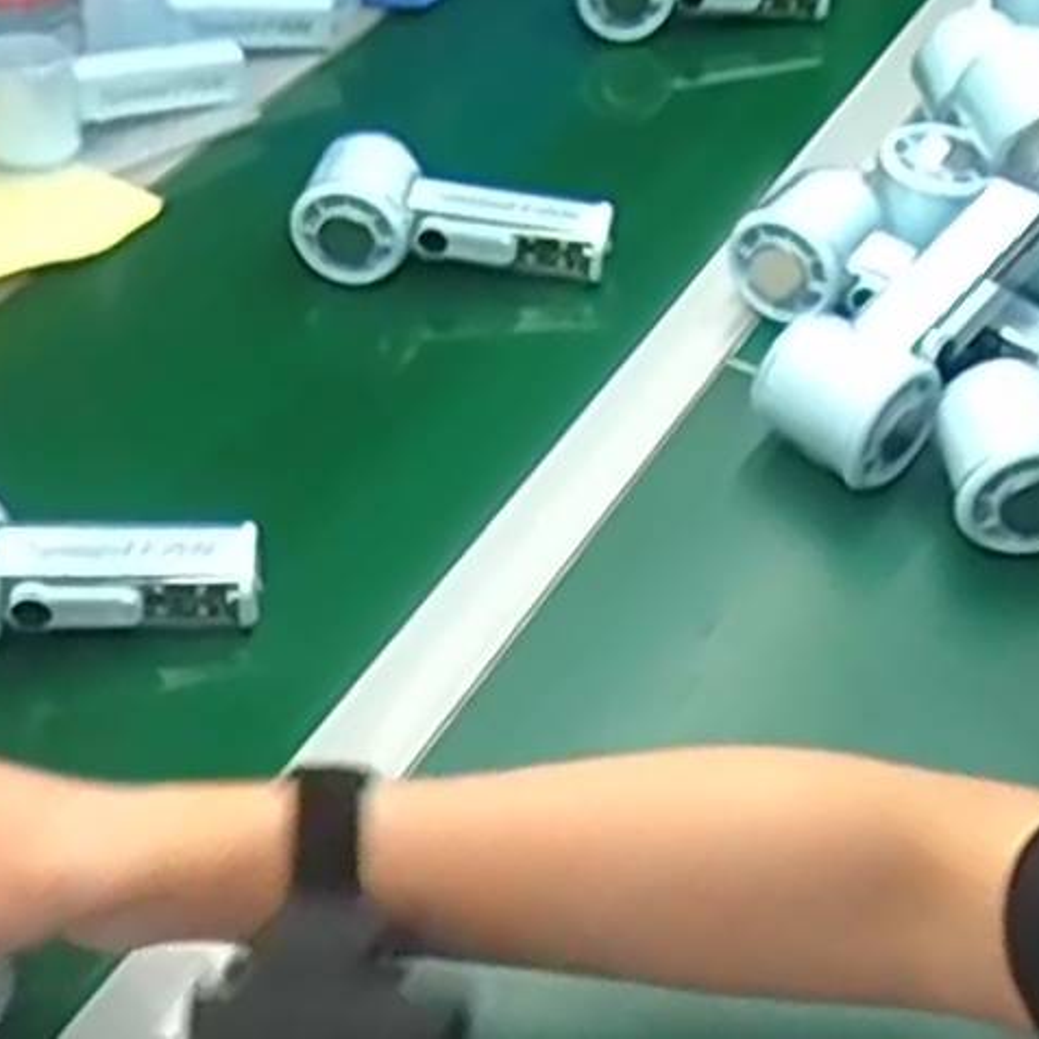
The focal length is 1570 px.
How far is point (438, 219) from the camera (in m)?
0.755
